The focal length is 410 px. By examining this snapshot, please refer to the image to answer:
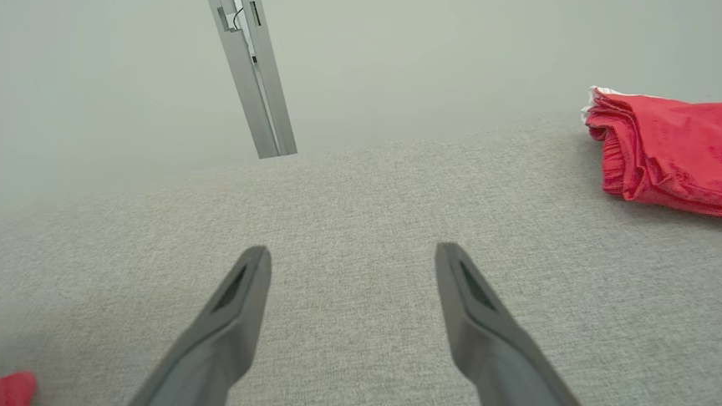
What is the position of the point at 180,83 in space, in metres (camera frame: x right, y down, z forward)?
(-0.313, -0.208, 0.704)

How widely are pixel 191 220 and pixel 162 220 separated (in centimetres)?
3.1

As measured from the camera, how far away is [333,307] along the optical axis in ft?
0.786

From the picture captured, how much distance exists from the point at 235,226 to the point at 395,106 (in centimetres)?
48.7

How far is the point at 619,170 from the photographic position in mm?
285

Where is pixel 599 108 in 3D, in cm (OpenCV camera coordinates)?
(19.6, -7.8, 35.1)

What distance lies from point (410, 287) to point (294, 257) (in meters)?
0.085

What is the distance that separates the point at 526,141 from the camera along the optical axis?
0.397 metres

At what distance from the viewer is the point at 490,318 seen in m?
0.081

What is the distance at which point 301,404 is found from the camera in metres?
0.192

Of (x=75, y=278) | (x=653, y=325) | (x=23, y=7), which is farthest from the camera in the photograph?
(x=23, y=7)

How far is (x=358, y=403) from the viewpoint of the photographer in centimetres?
19.0

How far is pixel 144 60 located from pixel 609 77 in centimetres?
79.1

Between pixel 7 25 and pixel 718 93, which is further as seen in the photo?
pixel 718 93

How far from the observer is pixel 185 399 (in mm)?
63

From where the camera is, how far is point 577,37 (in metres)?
0.698

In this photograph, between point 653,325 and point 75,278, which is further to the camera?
point 75,278

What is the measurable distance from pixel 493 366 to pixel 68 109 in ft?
2.866

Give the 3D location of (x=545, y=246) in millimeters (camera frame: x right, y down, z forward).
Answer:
(115, 27, 263)

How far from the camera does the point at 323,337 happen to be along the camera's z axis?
22.3 centimetres

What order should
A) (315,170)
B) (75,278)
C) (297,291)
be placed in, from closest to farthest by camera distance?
(297,291), (75,278), (315,170)

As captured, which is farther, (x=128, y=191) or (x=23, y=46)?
(x=23, y=46)

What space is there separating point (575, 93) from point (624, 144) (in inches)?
20.72
